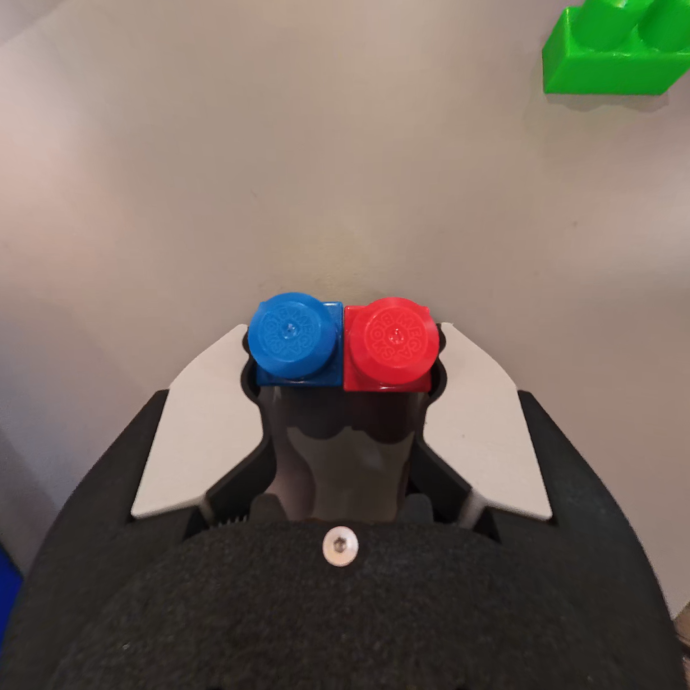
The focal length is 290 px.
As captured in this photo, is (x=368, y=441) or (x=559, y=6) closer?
(x=368, y=441)

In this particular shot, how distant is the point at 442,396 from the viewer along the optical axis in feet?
0.279

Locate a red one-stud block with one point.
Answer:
(390, 345)

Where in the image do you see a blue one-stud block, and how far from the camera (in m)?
(295,341), 0.085 m

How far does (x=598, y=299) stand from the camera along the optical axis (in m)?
0.142

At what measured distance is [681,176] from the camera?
0.495 feet

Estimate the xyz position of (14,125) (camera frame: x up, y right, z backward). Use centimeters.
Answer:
(13.3, -20.1, -17.6)

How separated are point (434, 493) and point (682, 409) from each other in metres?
0.147

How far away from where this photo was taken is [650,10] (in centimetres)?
13.8

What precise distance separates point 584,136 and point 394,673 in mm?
233

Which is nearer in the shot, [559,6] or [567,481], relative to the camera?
[567,481]

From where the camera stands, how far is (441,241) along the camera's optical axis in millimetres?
152

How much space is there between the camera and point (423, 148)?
0.529 ft

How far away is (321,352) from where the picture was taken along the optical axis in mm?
87

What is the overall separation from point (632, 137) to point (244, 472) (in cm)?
24.4

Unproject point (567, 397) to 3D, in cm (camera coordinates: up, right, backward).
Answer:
(-2.5, 10.4, -13.5)

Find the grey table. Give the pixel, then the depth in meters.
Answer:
(336, 168), 0.162 meters

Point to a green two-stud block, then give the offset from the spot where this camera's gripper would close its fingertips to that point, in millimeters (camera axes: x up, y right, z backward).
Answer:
(616,56), offset (134, 136, 0)

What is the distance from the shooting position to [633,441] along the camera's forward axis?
131mm

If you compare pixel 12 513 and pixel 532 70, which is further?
pixel 532 70

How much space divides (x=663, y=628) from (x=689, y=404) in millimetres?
141
